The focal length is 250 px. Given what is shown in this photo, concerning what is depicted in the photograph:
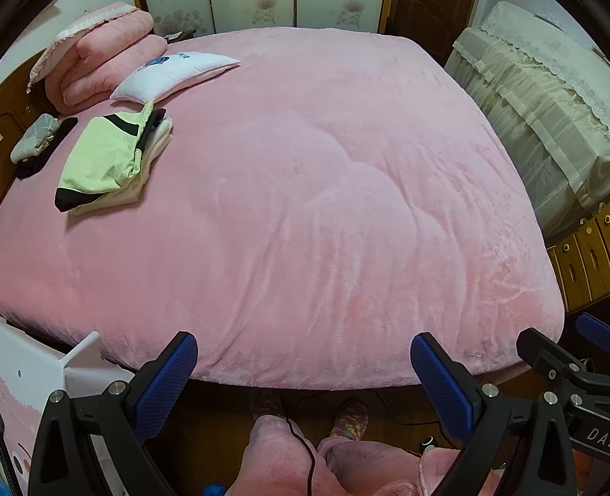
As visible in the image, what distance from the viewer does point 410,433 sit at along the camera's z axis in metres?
0.691

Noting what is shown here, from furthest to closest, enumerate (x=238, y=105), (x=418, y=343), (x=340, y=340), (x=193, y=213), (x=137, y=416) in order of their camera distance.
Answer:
(x=238, y=105) > (x=193, y=213) > (x=340, y=340) > (x=418, y=343) > (x=137, y=416)

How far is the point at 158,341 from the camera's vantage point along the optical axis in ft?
1.152

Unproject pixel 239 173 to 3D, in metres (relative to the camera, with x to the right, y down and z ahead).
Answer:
(-0.135, -0.154, 0.498)

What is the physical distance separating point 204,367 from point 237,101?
69.1cm

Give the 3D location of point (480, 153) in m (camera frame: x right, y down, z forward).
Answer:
(0.499, -0.278, 0.562)

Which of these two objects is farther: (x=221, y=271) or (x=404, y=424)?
(x=404, y=424)

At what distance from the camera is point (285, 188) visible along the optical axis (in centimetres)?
48.0

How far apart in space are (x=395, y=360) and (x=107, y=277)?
0.551 m

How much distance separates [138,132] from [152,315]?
39.6 centimetres

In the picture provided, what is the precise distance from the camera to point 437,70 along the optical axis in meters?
0.848

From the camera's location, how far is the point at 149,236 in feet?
1.411

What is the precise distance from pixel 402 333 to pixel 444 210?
274 mm

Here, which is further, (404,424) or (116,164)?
(404,424)

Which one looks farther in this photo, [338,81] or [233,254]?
[338,81]

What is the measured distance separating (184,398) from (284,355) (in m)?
0.711

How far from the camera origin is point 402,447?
2.181ft

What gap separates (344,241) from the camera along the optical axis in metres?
0.429

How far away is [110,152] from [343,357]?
65.0 centimetres

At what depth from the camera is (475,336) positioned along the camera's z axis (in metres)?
0.362

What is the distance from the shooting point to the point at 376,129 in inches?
22.90

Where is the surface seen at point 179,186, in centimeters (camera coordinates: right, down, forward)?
(-27.0, -13.6, 48.7)

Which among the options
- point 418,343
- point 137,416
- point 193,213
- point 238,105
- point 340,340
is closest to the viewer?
point 137,416
